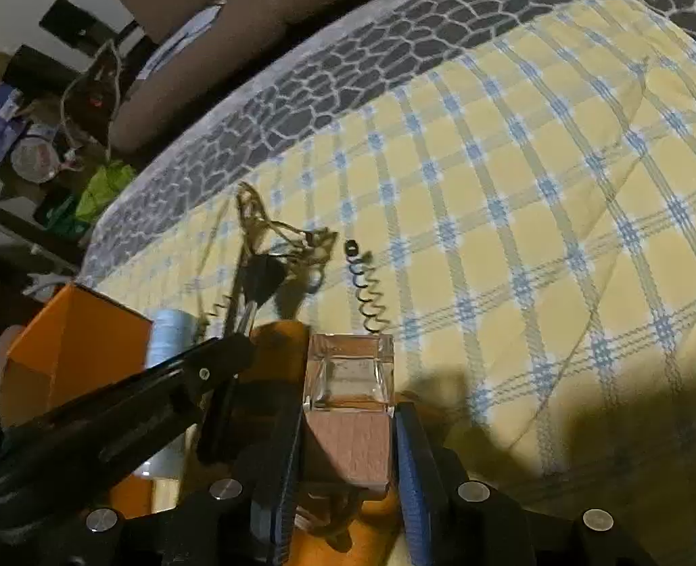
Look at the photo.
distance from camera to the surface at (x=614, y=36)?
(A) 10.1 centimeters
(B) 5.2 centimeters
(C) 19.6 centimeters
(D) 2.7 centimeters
(C) 19.6 centimeters
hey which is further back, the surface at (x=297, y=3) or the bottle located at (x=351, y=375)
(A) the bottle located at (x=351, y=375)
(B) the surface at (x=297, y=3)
(B) the surface at (x=297, y=3)
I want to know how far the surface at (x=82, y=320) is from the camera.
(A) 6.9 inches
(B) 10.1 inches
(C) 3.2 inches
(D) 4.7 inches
(B) 10.1 inches
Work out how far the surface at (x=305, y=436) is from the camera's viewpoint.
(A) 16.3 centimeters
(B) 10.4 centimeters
(B) 10.4 centimeters
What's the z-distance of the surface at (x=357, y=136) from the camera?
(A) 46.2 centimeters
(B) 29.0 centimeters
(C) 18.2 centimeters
(B) 29.0 centimeters
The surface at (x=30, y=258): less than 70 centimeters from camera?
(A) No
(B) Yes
(A) No
